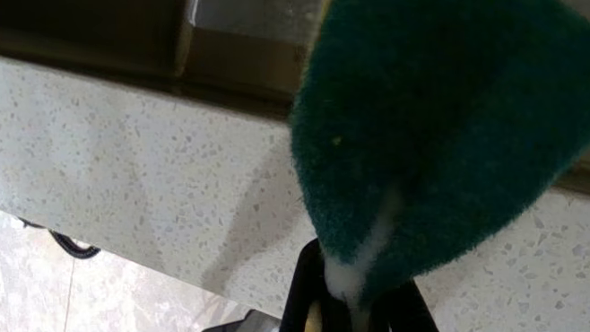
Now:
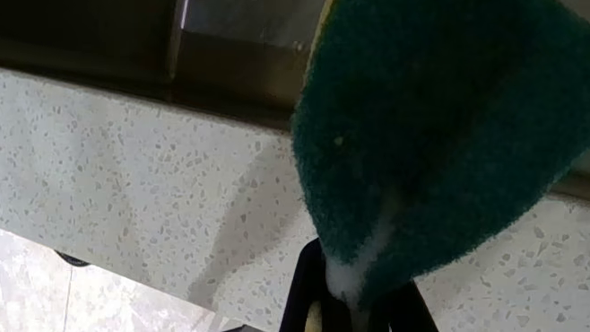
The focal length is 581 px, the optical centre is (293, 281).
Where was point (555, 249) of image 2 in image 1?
[555, 239]
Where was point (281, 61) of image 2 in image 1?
[290, 57]
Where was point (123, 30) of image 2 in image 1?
[135, 25]
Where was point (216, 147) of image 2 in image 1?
[231, 140]
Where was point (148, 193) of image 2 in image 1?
[163, 183]
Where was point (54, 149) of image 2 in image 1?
[71, 140]
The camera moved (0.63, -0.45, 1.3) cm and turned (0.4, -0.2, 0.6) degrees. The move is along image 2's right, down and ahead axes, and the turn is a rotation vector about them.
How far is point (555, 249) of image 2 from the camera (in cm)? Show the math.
In image 1: (555, 239)
Lens distortion: small
Corrected for the turn = (555, 239) rotated by (-0.4, 0.2, -0.6) degrees = (557, 240)
Disparity in y = 240 - 249 = -9 px, too small to triangulate
Depth by eye ≈ 23.3 cm
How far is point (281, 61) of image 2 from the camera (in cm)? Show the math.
In image 1: (290, 57)
Lens distortion: small
Corrected for the turn = (290, 57) rotated by (-0.4, 0.2, -0.6) degrees = (290, 62)
Disparity in x = 290 - 281 = 9 px, too small to triangulate
Depth by eye ≈ 49.1 cm
